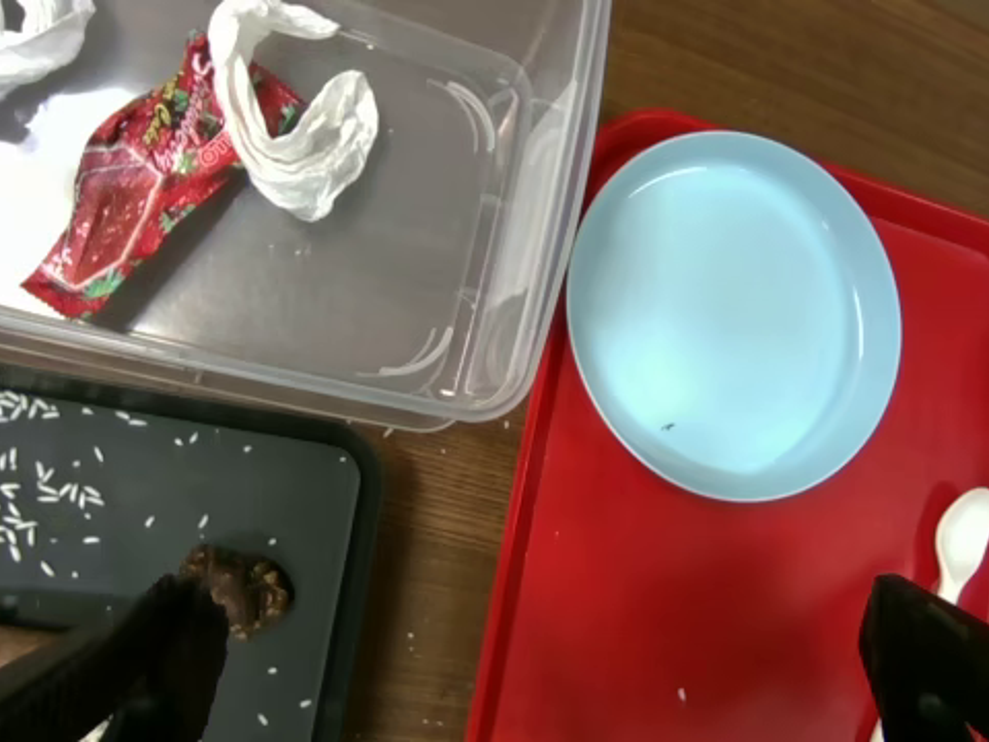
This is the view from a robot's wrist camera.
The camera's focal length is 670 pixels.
The width across the plate at [732, 310] works out to 0.185 meters.
Looking at the plate at [732, 310] and the red wrapper at [128, 176], the camera sits closer to the red wrapper.
From the black tray at [89, 495] to the red wrapper at [128, 176] it is 0.130 meters.
